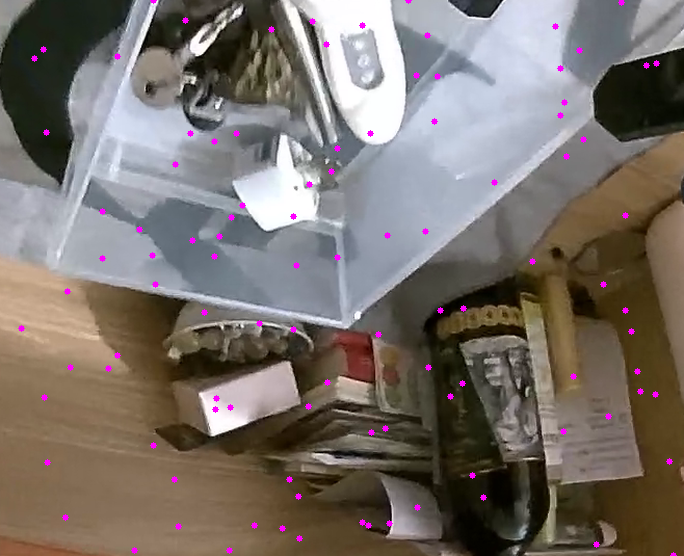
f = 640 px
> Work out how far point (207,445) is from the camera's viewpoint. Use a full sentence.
The estimated depth of point (207,445) from the camera is 484mm.
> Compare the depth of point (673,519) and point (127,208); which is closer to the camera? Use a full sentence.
Checking point (673,519) against point (127,208), the one with less depth is point (127,208).
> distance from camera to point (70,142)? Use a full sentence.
In this image, the depth of point (70,142) is roughly 308mm.
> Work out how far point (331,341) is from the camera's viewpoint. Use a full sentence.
Seen from the camera, point (331,341) lies at a depth of 464mm.
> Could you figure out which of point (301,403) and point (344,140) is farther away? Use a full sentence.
Between point (301,403) and point (344,140), the more distant from the lens is point (301,403).
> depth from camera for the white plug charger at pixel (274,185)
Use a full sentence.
The distance from the camera to the white plug charger at pixel (274,185) is 301mm.
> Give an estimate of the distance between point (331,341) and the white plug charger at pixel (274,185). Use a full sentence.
The vector from point (331,341) to the white plug charger at pixel (274,185) has a length of 188mm.
